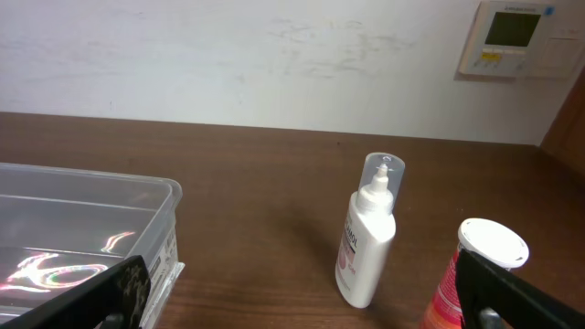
Jaw opening for the bottle at 370,224?
Options: 39 mm | 84 mm
39 mm
what is distance of the white cap at 488,238 to the camera
Options: 265 mm | 164 mm | 62 mm | 101 mm
164 mm
